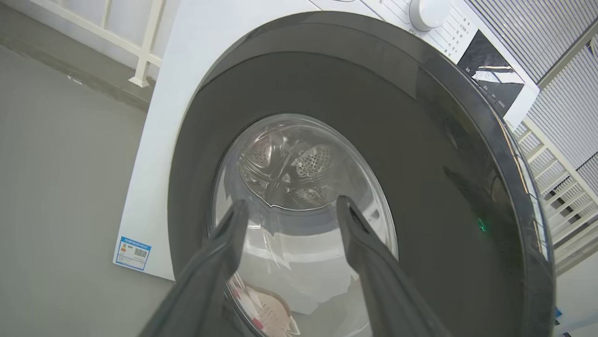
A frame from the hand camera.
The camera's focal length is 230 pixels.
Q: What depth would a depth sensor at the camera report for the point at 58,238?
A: From the viewpoint of this photo, the point at 58,238 is 46.6 centimeters away.
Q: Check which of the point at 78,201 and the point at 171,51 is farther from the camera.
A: Of the point at 78,201 and the point at 171,51, the camera is farther from the point at 78,201.
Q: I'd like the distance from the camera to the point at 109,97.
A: The camera is separated from the point at 109,97 by 85.6 centimeters.
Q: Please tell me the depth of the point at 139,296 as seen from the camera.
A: The distance between the lens and the point at 139,296 is 48.0 centimeters.
